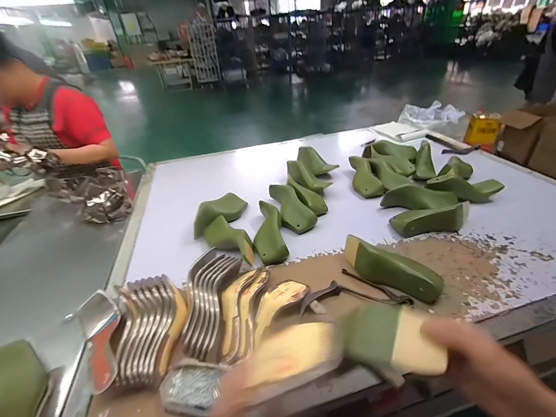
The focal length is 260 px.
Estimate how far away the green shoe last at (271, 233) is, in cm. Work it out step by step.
Edges: (259, 200), (274, 264)
Physical size ≈ 19.7 cm
Apparent size = √((274 − 259)² + (264 − 200)²) = 66 px
Distance = focal length × physical size / apparent size = 260 × 19.7 / 66 = 77.6 cm
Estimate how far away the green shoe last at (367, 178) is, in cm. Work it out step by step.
Edges: (350, 156), (375, 197)
Physical size ≈ 18.8 cm
Apparent size = √((375 − 350)² + (197 − 156)²) = 48 px
Distance = focal length × physical size / apparent size = 260 × 18.8 / 48 = 101.8 cm
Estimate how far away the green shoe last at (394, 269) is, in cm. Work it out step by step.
Edges: (344, 251), (442, 291)
Physical size ≈ 25.4 cm
Apparent size = √((442 − 344)² + (291 − 251)²) = 106 px
Distance = focal length × physical size / apparent size = 260 × 25.4 / 106 = 62.3 cm
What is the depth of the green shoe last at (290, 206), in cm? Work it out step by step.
Edges: (270, 185), (309, 230)
Physical size ≈ 19.9 cm
Apparent size = √((309 − 270)² + (230 − 185)²) = 60 px
Distance = focal length × physical size / apparent size = 260 × 19.9 / 60 = 86.2 cm
